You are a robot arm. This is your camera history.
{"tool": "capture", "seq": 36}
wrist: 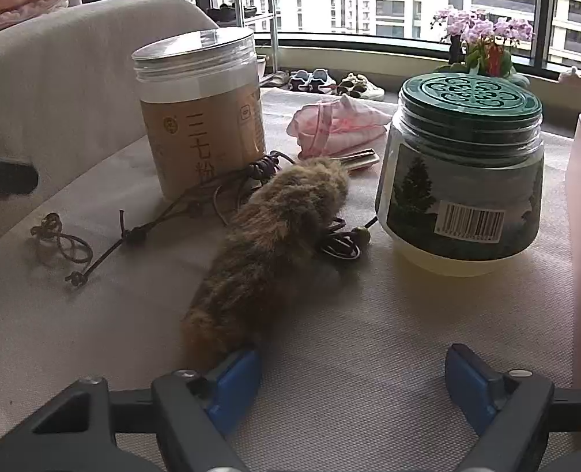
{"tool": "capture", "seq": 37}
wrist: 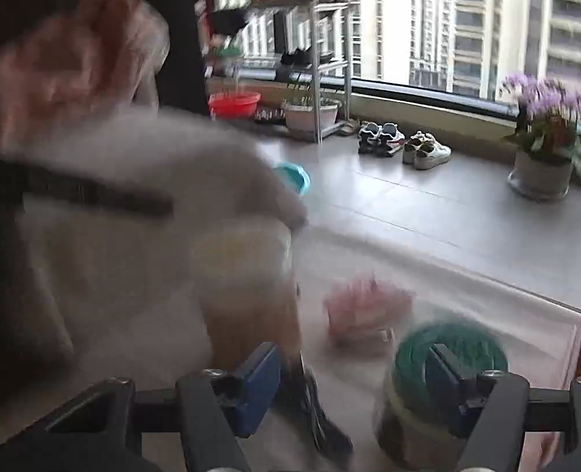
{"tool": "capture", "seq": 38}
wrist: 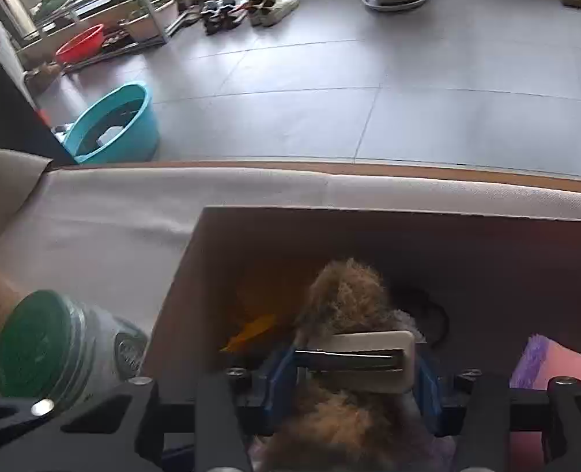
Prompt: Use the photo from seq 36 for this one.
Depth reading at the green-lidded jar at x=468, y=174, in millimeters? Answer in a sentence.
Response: I'd say 164 mm.

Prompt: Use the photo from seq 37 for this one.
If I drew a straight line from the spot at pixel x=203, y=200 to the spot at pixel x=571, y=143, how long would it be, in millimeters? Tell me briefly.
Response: About 1688 mm, straight-line.

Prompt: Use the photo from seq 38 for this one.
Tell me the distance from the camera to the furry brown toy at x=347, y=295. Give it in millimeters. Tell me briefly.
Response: Roughly 159 mm.

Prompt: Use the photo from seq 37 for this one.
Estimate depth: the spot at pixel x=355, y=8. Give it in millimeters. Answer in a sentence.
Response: It's about 2199 mm away.

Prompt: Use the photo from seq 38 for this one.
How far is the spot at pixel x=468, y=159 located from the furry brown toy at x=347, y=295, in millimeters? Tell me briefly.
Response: Roughly 933 mm in a straight line.

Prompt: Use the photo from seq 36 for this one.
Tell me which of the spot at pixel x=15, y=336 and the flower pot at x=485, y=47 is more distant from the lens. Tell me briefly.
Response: The flower pot at x=485, y=47, by depth.

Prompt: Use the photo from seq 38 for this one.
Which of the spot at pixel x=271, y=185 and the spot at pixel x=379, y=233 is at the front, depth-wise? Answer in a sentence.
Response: The spot at pixel x=379, y=233 is nearer the lens.

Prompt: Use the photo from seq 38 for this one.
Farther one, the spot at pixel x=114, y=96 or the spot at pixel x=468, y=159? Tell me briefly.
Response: Looks like the spot at pixel x=114, y=96.

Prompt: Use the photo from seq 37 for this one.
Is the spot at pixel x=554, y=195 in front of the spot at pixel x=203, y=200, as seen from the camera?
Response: No

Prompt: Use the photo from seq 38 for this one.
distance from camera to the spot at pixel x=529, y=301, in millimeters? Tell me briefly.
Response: Somewhere near 202 mm.

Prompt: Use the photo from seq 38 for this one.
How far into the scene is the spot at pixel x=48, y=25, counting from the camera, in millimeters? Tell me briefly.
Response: Roughly 2558 mm from the viewpoint.

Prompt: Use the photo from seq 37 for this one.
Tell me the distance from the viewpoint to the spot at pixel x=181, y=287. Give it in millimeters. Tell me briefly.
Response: About 451 mm.

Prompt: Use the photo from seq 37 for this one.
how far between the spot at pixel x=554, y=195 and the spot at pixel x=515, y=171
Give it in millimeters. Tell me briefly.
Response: Best guess: 208 mm.

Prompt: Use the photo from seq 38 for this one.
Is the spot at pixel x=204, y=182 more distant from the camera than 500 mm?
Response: No

